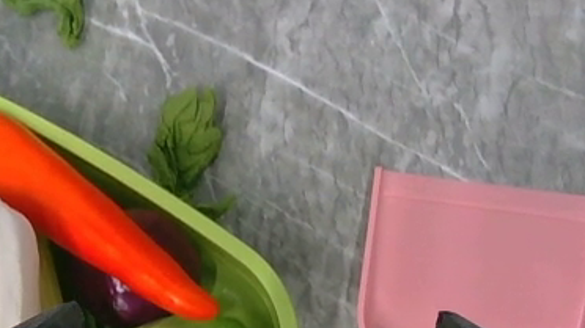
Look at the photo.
Q1. Judging by the photo, is the lime green plastic tray located at (x=249, y=275) left of the gripper fingertips or right of them?
A1. Left

Q2. left or right: which way does the dustpan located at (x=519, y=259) go to reach the lime green plastic tray located at (x=249, y=275)?
A2. Left

